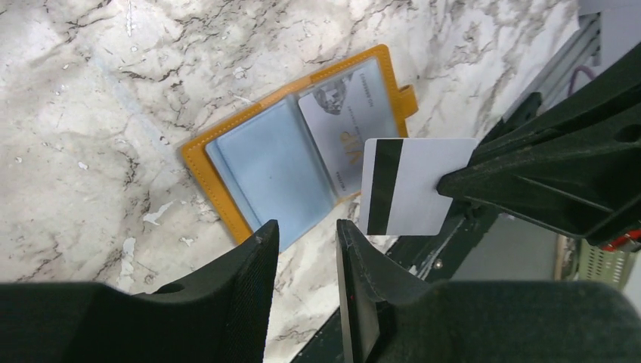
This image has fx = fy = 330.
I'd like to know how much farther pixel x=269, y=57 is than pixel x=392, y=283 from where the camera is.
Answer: approx. 0.134 m
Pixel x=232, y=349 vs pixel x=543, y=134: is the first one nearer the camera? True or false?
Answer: true
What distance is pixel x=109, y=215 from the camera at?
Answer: approx. 0.175 m
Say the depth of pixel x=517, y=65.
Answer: approx. 0.413 m
